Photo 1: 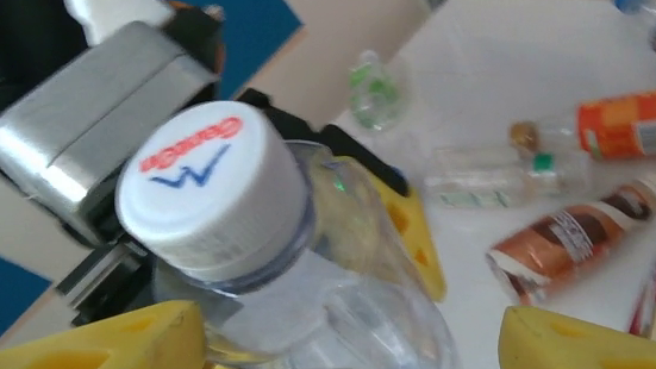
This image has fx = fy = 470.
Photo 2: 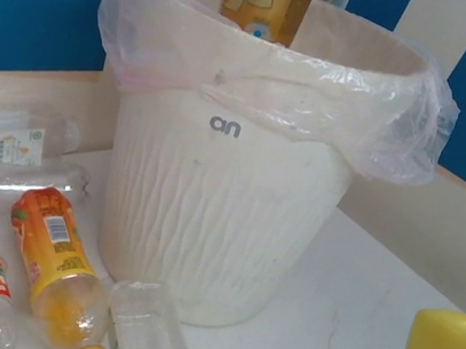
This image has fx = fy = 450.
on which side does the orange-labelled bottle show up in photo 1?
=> right
